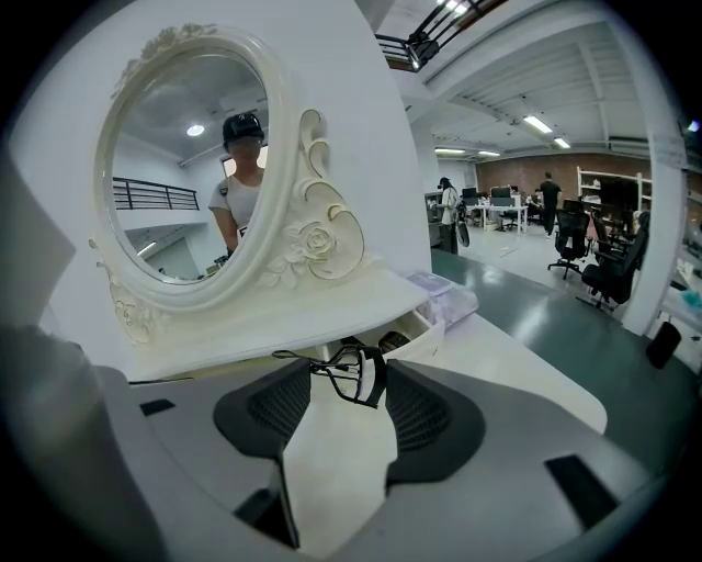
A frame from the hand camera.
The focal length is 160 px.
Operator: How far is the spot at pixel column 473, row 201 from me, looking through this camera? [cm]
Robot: 380.5 centimeters
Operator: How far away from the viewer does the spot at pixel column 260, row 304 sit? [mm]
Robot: 299 millimeters
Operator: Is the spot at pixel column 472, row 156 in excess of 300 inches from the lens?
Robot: no
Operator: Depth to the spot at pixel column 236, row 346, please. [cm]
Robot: 21.4 centimeters
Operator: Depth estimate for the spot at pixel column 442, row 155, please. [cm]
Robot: 344.7 centimeters
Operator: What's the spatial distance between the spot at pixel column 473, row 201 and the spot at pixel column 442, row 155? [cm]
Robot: 154.1 centimeters
